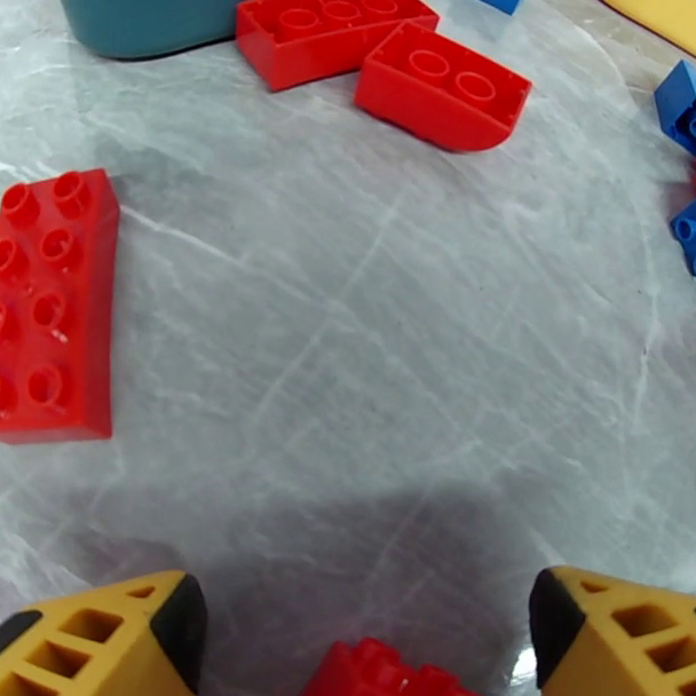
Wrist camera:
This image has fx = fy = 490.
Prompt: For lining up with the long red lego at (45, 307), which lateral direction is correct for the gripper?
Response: left

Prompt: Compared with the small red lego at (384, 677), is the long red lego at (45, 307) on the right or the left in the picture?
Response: left

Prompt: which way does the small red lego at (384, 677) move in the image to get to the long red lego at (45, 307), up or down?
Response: up

